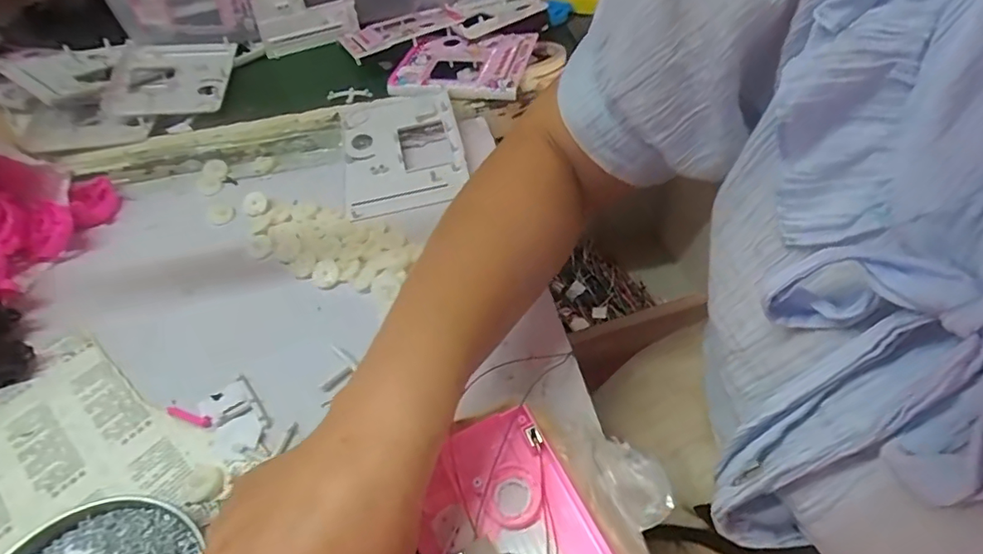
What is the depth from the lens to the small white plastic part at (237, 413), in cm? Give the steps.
Edge pixels: (215, 392), (253, 452)
Physical size across the view ≈ 4.8 cm
Size in the image = √((253 - 215)² + (452 - 392)²) = 71 px
Focal length ≈ 540 px
Depth = focal length · physical size / size in the image = 540 · 4.8 / 71 = 36.5 cm
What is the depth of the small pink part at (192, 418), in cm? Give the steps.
Edge pixels: (166, 410), (212, 424)
Physical size across the view ≈ 3.3 cm
Size in the image = √((212 - 166)² + (424 - 410)²) = 48 px
Depth = focal length · physical size / size in the image = 540 · 3.3 / 48 = 37.1 cm
